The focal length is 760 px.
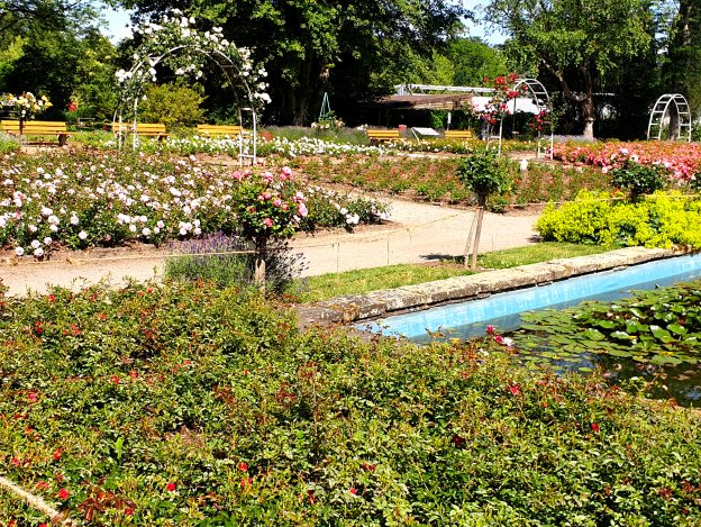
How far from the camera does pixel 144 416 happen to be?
3.93 meters

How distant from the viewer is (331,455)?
3.36 meters

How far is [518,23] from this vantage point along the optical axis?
35307mm

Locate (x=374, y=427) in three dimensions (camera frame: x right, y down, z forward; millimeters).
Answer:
(115, 768, 3572)

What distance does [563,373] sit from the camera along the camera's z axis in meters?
5.41

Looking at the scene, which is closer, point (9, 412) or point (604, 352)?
point (9, 412)

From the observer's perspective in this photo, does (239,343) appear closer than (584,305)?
Yes

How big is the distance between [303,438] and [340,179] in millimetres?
13131

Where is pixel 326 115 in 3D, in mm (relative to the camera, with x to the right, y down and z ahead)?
(-935, -5867, 30282)

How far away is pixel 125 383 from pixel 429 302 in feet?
11.5

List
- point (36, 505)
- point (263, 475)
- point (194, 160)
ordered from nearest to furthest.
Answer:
point (36, 505) → point (263, 475) → point (194, 160)

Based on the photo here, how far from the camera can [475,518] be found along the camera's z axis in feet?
9.49

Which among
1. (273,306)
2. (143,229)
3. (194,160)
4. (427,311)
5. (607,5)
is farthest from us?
(607,5)

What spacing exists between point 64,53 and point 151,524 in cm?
3352

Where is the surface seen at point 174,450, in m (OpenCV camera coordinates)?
(-0.76, 0.81, 3.36)

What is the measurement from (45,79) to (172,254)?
28.2m

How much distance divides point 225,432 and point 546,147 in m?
23.0

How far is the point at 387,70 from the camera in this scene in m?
32.2

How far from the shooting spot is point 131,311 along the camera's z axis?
539cm

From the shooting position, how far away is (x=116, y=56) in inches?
1411

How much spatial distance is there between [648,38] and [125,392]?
34212 millimetres

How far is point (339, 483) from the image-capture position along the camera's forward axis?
3075 mm
